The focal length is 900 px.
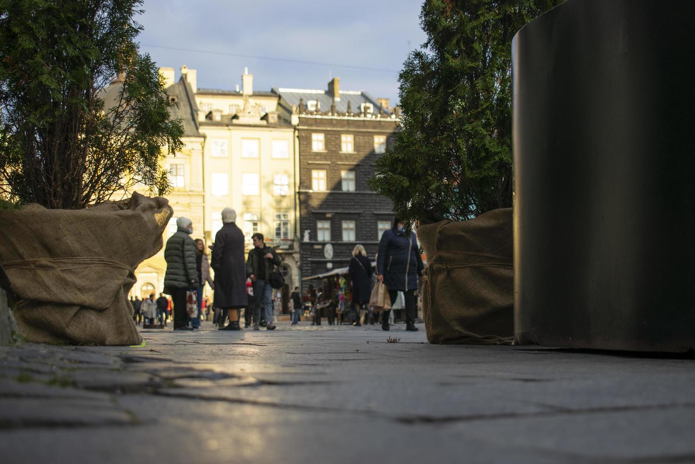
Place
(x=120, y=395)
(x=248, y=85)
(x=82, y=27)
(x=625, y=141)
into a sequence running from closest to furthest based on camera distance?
(x=120, y=395) < (x=625, y=141) < (x=82, y=27) < (x=248, y=85)

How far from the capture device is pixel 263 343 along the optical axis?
25.6 ft

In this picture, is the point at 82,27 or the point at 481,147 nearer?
the point at 82,27

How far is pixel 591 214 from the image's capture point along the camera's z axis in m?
5.17

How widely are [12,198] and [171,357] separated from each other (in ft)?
9.11

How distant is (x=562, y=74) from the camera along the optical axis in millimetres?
5531

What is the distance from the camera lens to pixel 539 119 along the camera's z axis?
5.73 metres

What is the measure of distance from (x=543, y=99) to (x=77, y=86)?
3.52 m

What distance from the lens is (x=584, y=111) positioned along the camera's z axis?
530 centimetres

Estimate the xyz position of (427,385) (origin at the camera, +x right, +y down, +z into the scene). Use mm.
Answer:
(262, 500, 2955)

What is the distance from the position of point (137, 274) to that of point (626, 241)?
44719mm

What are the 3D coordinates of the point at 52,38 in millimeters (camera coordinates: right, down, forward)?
(-2226, -1460, 6812)

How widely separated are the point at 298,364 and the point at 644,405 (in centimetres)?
202

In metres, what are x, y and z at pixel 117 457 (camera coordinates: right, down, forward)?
(-0.41, 0.40, 1.60)

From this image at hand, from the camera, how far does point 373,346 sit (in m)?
6.95

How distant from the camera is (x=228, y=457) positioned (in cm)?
163

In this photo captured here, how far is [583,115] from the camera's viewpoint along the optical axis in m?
5.30

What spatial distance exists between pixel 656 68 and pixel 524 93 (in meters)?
1.14

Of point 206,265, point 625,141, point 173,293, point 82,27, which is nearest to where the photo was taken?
point 625,141

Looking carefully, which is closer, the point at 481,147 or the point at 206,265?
the point at 481,147

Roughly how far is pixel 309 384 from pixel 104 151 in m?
4.79

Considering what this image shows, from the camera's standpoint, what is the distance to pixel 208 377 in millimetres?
3072

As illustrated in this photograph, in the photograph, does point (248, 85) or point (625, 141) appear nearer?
point (625, 141)
